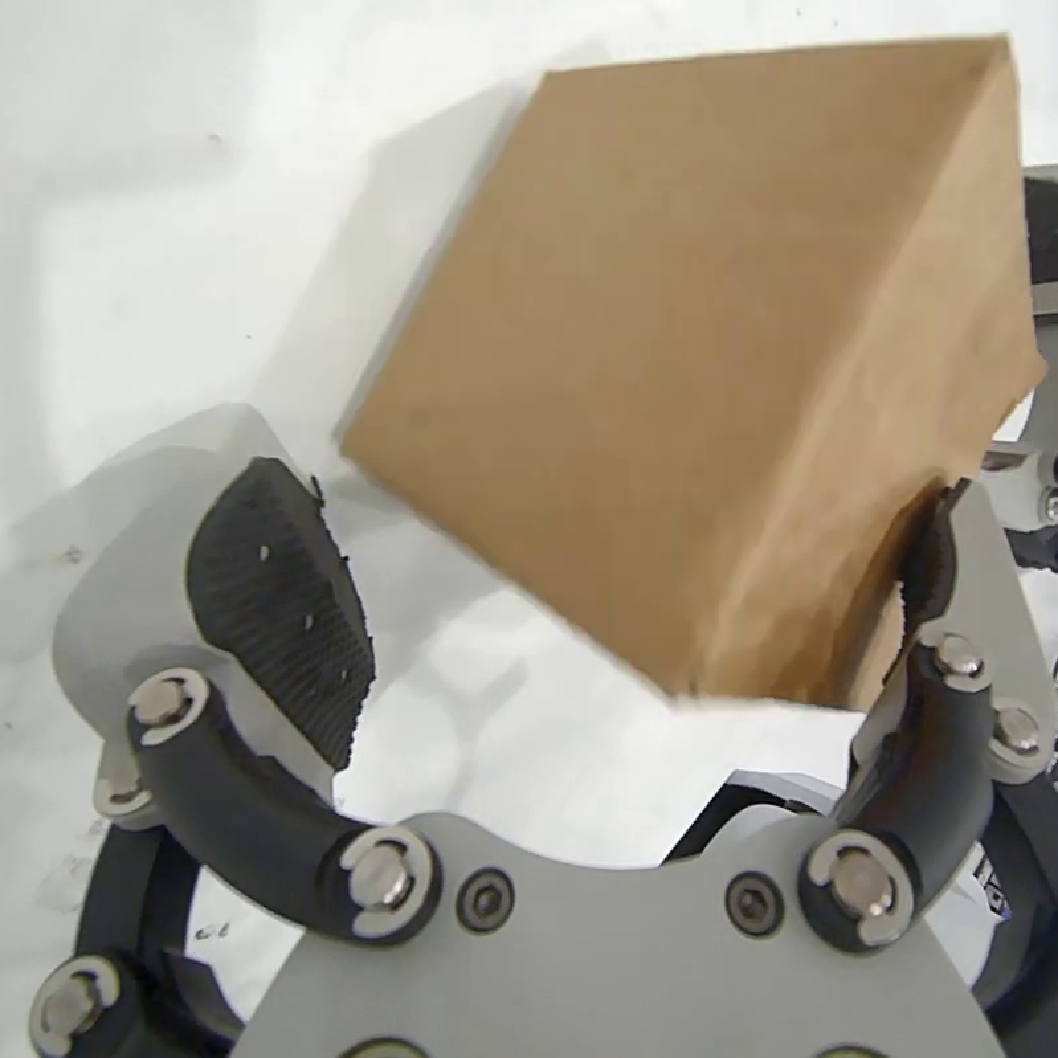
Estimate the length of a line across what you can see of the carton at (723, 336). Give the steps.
True size: about 8.7 cm
Edge pixels: (570, 624), (879, 43)
Apparent size = sqrt((879 - 570)^2 + (624 - 43)^2) = 658 px
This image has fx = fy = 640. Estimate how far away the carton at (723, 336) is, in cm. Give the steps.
Distance from the camera = focal length * true size / apparent size = 640 * 8.7 / 658 = 8.5 cm
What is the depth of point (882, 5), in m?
0.187
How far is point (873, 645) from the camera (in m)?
0.115
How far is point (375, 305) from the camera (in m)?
0.113
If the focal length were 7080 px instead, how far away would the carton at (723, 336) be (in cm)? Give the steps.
Distance from the camera = focal length * true size / apparent size = 7080 * 8.7 / 658 = 93.6 cm
